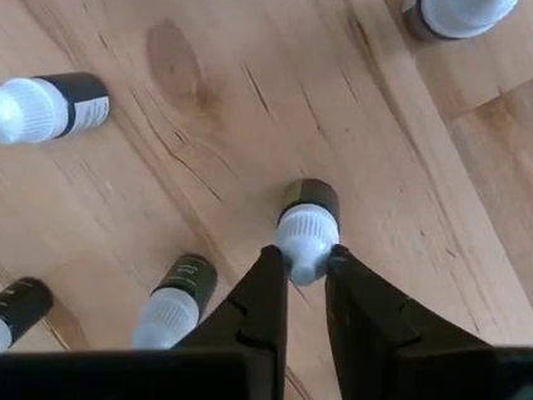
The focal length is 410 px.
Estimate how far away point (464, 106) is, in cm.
12.4
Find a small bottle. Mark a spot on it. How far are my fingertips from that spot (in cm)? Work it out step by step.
Where the fingertips would meet: pixel (308, 263), depth ≈ 10.9 cm
Small bottle: pixel (40, 108), depth ≈ 10.8 cm
Ahead = object depth - fingertip depth = 10.8 - 10.9 = -0.1 cm
Right of the fingertips ≈ -7.1 cm
Down from the fingertips ≈ -4.1 cm
Distance = √(ahead² + right² + down²) = √((-0.1)² + (-7.1)² + (-4.1)²) = 8.2 cm
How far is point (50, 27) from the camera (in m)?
0.14
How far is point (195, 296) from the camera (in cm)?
13.4
